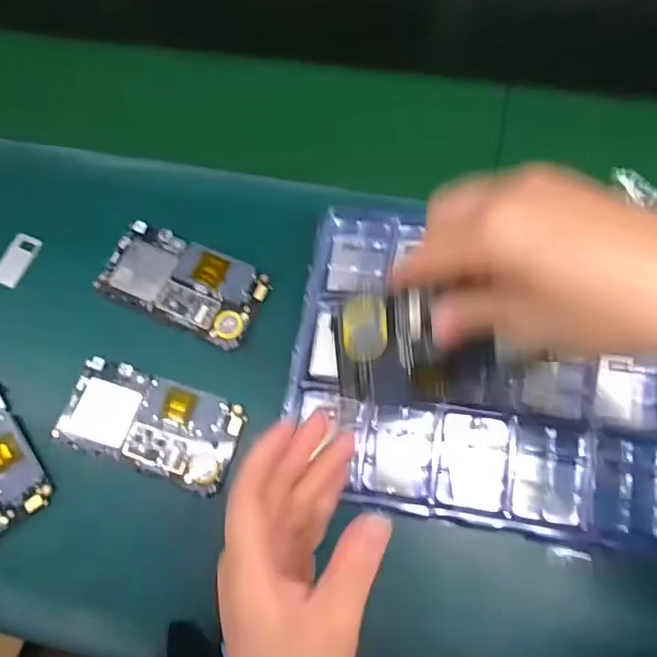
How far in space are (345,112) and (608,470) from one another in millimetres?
540

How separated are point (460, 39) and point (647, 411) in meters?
0.488

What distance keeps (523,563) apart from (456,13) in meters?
0.579

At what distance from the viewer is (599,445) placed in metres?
0.348

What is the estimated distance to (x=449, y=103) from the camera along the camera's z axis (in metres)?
0.662

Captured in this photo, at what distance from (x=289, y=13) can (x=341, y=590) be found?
67.9 centimetres

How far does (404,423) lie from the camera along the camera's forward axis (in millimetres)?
363

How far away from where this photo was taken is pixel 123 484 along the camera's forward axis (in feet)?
1.246

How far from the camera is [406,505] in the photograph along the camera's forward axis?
34.5 centimetres

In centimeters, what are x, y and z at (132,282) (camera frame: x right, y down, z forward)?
(-15.1, -3.6, 42.5)

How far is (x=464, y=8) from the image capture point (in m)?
0.628

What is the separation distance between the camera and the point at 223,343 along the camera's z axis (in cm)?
40.6

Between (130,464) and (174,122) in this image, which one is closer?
(130,464)

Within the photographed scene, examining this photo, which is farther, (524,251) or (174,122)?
(174,122)

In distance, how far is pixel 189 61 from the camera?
0.725 m

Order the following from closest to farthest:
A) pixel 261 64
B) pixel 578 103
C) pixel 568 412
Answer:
pixel 568 412 → pixel 578 103 → pixel 261 64

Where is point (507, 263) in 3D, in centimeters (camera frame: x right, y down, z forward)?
(6.2, -2.3, 19.3)

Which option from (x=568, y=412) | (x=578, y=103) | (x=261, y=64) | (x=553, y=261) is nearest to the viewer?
(x=553, y=261)

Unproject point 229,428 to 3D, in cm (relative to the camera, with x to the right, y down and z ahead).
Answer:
(-6.9, 7.0, 38.5)

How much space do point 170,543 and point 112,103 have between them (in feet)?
1.947

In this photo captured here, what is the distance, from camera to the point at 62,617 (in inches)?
13.77

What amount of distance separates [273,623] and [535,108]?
590mm
